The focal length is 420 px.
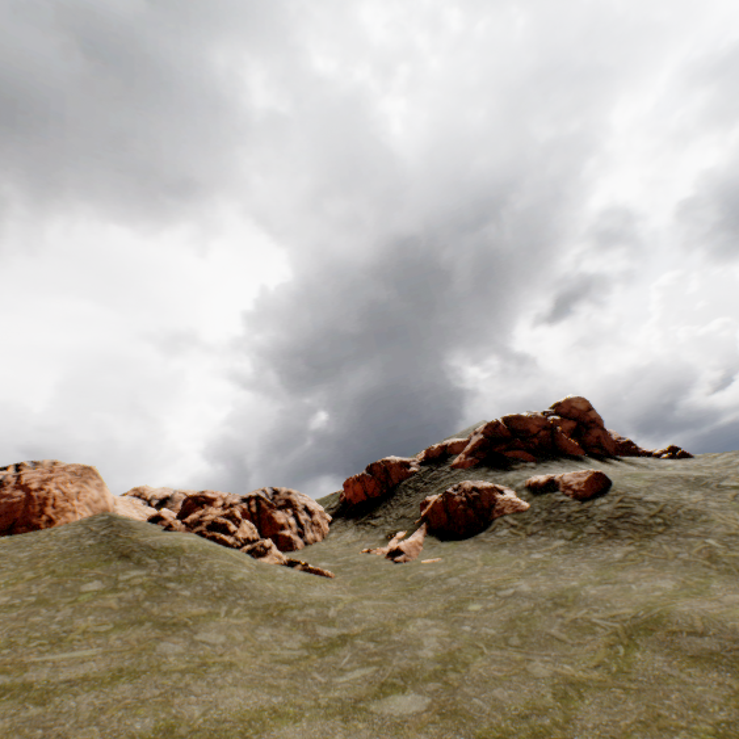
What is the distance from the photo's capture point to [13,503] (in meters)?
27.9

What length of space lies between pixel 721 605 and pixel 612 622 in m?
3.42

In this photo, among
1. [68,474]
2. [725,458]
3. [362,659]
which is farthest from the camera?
[725,458]

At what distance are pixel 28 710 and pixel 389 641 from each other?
9.70 m

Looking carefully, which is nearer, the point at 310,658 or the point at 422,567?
the point at 310,658

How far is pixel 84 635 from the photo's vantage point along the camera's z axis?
12.9m

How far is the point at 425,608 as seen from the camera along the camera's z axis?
54.7 ft

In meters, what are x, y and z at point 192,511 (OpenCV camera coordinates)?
(-14.32, 11.68, 33.35)

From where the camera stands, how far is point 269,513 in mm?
33162

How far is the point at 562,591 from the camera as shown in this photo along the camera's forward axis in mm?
16092

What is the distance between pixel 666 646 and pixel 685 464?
33143mm

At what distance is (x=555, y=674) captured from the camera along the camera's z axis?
11213 millimetres

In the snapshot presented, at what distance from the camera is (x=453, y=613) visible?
15.8m

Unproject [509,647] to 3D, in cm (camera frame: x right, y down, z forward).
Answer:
(439, 881, 1284)

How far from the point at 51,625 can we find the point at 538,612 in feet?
54.4

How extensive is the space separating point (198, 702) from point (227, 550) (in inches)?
496

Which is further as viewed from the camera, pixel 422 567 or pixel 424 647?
pixel 422 567

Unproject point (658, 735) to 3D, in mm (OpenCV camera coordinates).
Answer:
(6084, 7786, 8586)

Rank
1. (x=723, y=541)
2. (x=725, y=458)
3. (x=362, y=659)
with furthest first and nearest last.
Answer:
(x=725, y=458), (x=723, y=541), (x=362, y=659)

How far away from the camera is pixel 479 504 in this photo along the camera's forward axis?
28.2m

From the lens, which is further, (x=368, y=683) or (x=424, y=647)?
(x=424, y=647)

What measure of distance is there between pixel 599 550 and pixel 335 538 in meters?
20.3

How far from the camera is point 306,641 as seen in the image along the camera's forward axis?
548 inches
